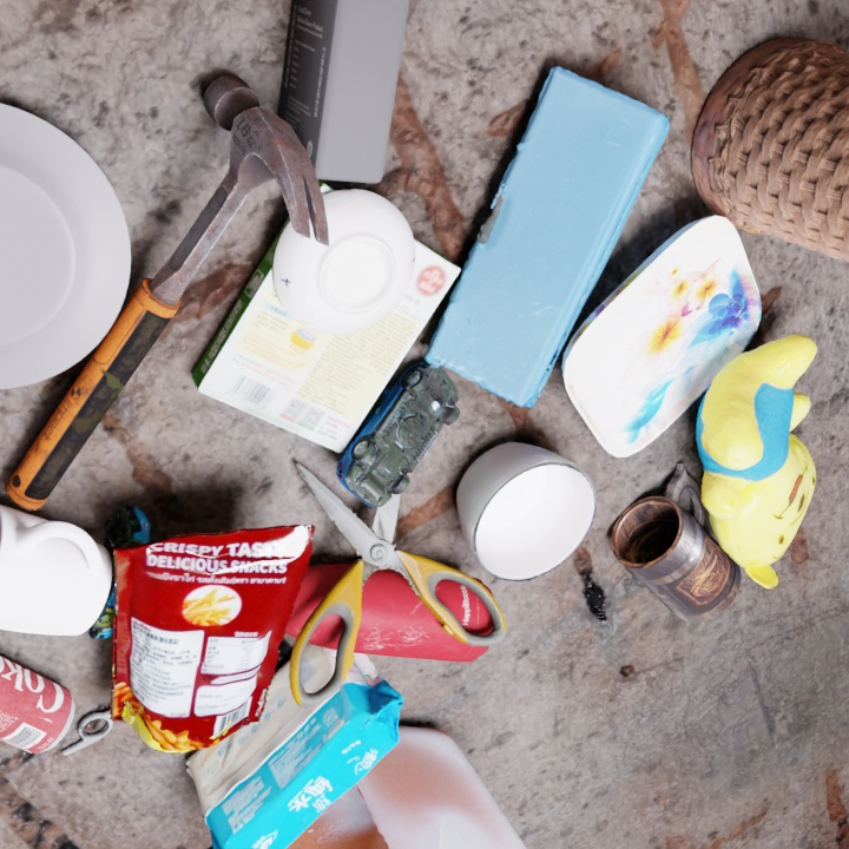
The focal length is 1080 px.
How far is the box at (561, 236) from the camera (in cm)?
82.0
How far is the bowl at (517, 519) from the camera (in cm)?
90.7
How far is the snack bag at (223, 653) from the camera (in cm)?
79.7
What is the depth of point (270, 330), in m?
0.766
